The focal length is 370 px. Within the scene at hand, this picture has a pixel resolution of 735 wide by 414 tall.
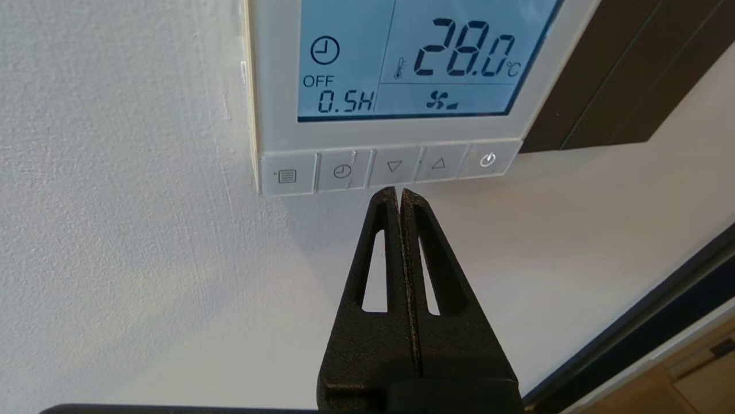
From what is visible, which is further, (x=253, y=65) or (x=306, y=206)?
(x=306, y=206)

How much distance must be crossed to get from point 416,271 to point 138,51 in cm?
8.5

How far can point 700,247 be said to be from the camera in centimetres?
34.3

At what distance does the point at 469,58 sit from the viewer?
97mm

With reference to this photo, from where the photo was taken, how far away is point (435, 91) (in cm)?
10.1

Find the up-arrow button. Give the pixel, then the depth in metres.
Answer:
[439, 164], 0.121 metres

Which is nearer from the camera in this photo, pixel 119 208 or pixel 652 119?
pixel 119 208

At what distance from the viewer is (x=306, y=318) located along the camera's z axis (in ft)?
0.650

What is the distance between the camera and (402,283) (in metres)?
0.094

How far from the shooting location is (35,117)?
0.089m

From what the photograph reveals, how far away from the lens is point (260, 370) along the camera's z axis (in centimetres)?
22.3

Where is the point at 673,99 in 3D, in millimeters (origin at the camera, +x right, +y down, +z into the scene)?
(123, -46, 150)

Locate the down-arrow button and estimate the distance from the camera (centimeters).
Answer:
(394, 167), 11.5 centimeters

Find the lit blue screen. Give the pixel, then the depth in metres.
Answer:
(424, 54), 0.093 metres

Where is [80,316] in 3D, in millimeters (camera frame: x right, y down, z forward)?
(-111, 40, 141)

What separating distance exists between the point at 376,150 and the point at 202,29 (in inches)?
2.08

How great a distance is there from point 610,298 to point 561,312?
0.065m

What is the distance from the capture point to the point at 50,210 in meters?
0.107

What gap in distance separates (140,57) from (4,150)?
0.140 ft

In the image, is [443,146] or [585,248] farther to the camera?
[585,248]

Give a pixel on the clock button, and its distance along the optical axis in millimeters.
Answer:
(342, 171), 110 millimeters
